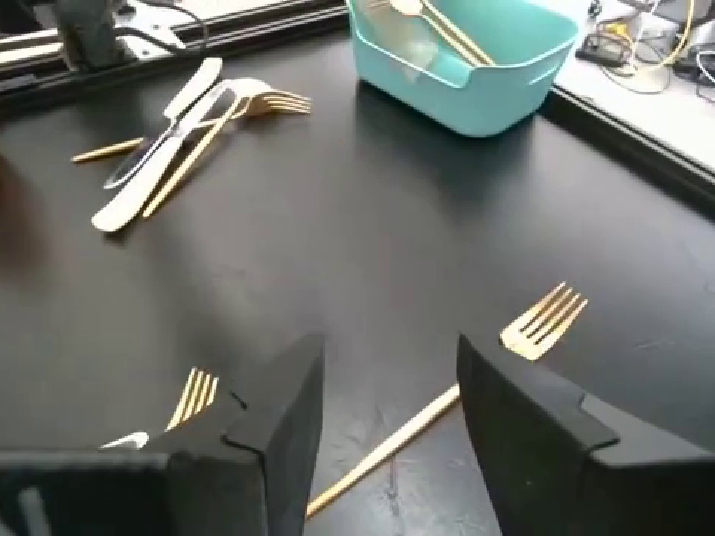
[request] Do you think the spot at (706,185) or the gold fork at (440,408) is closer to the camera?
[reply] The gold fork at (440,408).
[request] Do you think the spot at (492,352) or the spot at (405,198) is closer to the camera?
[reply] The spot at (492,352).
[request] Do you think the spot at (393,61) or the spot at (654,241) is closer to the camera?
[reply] The spot at (654,241).
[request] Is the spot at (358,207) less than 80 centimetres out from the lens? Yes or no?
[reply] Yes.
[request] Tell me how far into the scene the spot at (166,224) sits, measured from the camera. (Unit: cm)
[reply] 36.6 centimetres.
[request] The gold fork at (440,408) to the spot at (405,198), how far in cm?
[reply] 18.4 centimetres.
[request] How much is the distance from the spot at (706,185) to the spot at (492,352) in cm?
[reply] 41.7 centimetres.
